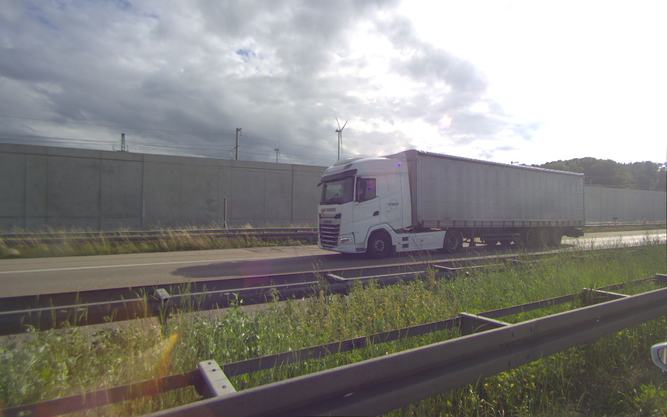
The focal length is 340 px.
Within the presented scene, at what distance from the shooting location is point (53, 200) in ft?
62.3

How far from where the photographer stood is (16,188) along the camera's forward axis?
1819 centimetres

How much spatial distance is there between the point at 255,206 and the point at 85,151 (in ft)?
34.2

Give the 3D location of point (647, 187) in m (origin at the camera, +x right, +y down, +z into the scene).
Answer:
(56.13, -4.04, 61.62)

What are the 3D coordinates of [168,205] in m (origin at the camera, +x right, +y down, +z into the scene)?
(-10.73, -0.34, 21.95)

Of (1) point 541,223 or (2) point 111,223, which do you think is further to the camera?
(2) point 111,223

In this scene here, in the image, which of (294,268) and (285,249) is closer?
(294,268)

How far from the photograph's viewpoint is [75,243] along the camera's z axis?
48.2 ft

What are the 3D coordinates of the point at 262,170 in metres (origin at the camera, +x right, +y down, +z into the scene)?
(-5.37, -2.83, 25.08)

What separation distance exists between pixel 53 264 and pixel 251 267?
20.3 feet

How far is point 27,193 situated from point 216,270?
1650cm

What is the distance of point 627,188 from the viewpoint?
5709 cm

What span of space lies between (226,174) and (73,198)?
8.66 metres

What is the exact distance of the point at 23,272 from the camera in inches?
345

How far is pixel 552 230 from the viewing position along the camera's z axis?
18935mm

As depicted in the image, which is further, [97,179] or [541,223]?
[97,179]

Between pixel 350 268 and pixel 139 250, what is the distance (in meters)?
10.7

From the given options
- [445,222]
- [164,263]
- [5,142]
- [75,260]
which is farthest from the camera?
[5,142]

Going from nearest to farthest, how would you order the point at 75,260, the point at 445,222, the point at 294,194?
the point at 75,260 < the point at 445,222 < the point at 294,194

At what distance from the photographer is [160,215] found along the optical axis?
21.7m

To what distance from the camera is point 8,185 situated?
59.2 feet

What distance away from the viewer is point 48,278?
802 centimetres

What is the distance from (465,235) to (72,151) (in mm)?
21582
